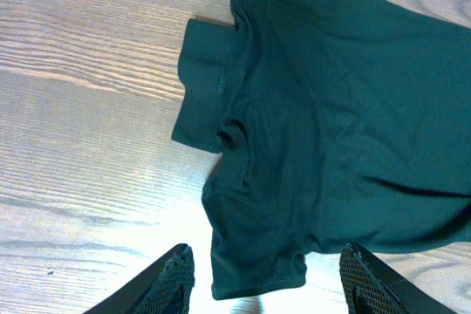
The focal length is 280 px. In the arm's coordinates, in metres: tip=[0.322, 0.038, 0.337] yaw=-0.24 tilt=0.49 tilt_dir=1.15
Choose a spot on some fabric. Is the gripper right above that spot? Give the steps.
Fabric: at (365, 105)
Spot straight below the gripper: (245, 184)
Gap right in the image ~ 0.192 m
Gap up in the image ~ 0.127 m
Image right, in the arm's axes = (cos(yaw), sin(yaw)) = (cos(-0.24), sin(-0.24)) = (0.971, -0.238)
Image up, in the arm's axes = (-sin(yaw), cos(yaw)) = (0.238, 0.971)
Move = gap right * image right + gap up * image up = 0.192 * (0.971, -0.238) + 0.127 * (0.238, 0.971) = (0.217, 0.078) m
Goal = tip + move = (0.322, 0.038) + (0.217, 0.078) = (0.539, 0.116) m
Distance to move = sqrt(0.217**2 + 0.078**2) = 0.231 m
Lined up (within 0.02 m)? 0.231 >= 0.02, so no
